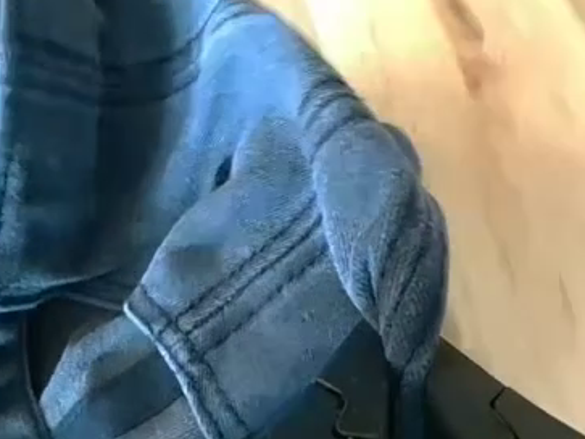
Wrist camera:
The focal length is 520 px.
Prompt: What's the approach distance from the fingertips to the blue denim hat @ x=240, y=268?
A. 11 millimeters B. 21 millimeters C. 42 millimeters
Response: B.

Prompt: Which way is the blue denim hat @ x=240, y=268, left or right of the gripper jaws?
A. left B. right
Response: A.

